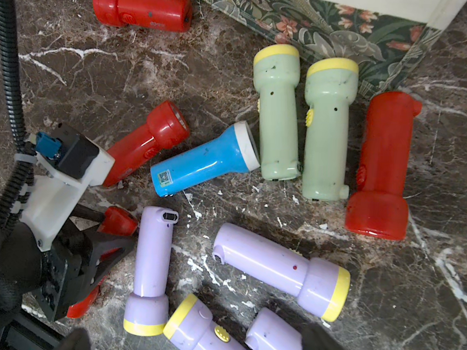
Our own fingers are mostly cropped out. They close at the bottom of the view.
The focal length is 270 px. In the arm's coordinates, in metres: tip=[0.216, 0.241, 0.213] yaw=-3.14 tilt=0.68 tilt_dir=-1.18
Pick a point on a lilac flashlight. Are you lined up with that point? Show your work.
Lilac flashlight: at (201, 338)
Where the gripper would land if lowered vertically: (251, 274)
Error right in the picture: about -0.046 m
Error up in the picture: about -0.056 m
Picture right, in the arm's axes = (cos(yaw), sin(yaw)) = (cos(-3.14), sin(-3.14)) = (-1.000, -0.002)
Picture up, in the arm's axes = (-sin(yaw), cos(yaw)) = (0.002, -1.000)
Move = error right * picture right + error up * picture up = -0.046 * (-1.000, -0.002) + (-0.056) * (0.002, -1.000) = (0.046, 0.056) m
Target = tip + move = (0.216, 0.241) + (0.046, 0.056) = (0.262, 0.297) m
Length of the move = sqrt(0.046^2 + 0.056^2) = 0.072 m
Lined up (within 0.02 m)? 0.072 >= 0.02, so no
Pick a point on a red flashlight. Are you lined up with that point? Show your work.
Red flashlight: at (378, 210)
Where the gripper would land if lowered vertically: (251, 274)
Error right in the picture: about 0.106 m
Error up in the picture: about 0.054 m
Picture right, in the arm's axes = (cos(yaw), sin(yaw)) = (cos(-3.14), sin(-3.14)) = (-1.000, -0.002)
Picture up, in the arm's axes = (-sin(yaw), cos(yaw)) = (0.002, -1.000)
Move = error right * picture right + error up * picture up = 0.106 * (-1.000, -0.002) + 0.054 * (0.002, -1.000) = (-0.106, -0.054) m
Target = tip + move = (0.216, 0.241) + (-0.106, -0.054) = (0.110, 0.187) m
Length of the move = sqrt((-0.106)^2 + (-0.054)^2) = 0.119 m
Lined up (within 0.02 m)? 0.119 >= 0.02, so no
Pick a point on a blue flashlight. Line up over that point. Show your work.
Blue flashlight: at (228, 154)
Where the gripper would land if lowered vertically: (251, 274)
Error right in the picture: about -0.018 m
Error up in the picture: about 0.107 m
Picture right, in the arm's axes = (cos(yaw), sin(yaw)) = (cos(-3.14), sin(-3.14)) = (-1.000, -0.002)
Picture up, in the arm's axes = (-sin(yaw), cos(yaw)) = (0.002, -1.000)
Move = error right * picture right + error up * picture up = -0.018 * (-1.000, -0.002) + 0.107 * (0.002, -1.000) = (0.018, -0.107) m
Target = tip + move = (0.216, 0.241) + (0.018, -0.107) = (0.234, 0.134) m
Length of the move = sqrt(0.018^2 + (-0.107)^2) = 0.109 m
Lined up before the move (within 0.02 m)? 0.109 >= 0.02, so no
